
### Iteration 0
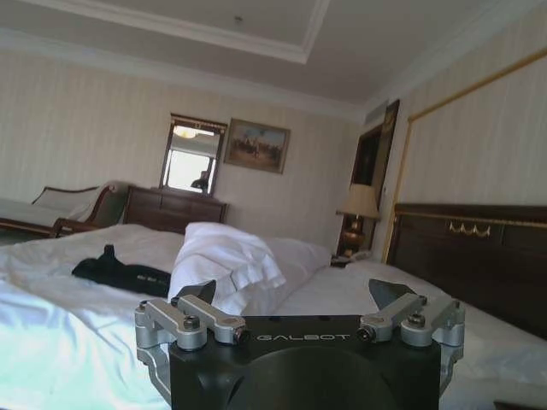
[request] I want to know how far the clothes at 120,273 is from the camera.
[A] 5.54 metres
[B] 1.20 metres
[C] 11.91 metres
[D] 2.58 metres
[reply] B

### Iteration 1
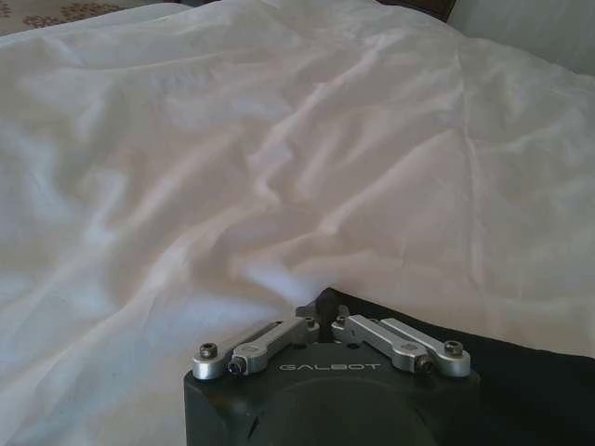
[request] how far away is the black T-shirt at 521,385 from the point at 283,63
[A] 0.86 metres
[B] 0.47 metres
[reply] B
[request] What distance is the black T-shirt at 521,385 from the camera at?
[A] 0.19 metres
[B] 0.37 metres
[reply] A

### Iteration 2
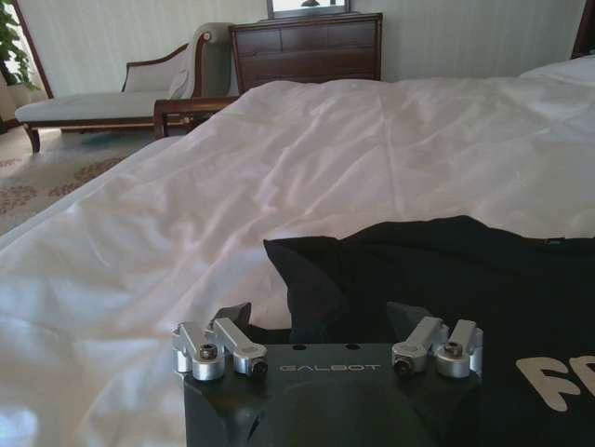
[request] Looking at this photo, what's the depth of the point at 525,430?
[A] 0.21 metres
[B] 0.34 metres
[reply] A
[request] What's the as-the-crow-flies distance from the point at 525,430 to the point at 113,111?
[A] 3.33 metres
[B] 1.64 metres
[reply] A
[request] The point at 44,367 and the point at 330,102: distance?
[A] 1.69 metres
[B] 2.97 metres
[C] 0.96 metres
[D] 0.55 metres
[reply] C
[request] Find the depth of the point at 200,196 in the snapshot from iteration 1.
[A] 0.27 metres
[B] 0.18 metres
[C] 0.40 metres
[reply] A

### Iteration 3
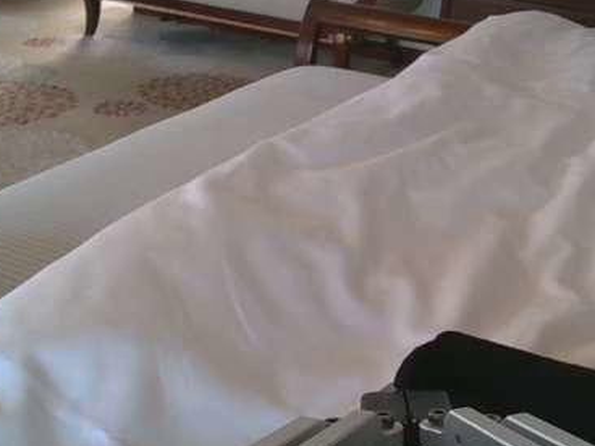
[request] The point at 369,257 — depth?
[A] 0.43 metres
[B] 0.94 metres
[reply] A
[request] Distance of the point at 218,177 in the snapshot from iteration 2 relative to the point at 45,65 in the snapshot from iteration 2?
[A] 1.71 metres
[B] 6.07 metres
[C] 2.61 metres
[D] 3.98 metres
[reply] D
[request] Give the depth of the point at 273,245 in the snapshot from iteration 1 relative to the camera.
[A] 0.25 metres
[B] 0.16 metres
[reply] A
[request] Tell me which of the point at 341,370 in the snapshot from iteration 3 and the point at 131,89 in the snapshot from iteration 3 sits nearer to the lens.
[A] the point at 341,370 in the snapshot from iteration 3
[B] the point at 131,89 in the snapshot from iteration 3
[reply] A
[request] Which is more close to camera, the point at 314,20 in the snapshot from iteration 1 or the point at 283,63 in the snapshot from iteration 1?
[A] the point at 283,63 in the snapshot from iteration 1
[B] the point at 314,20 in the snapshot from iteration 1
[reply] A
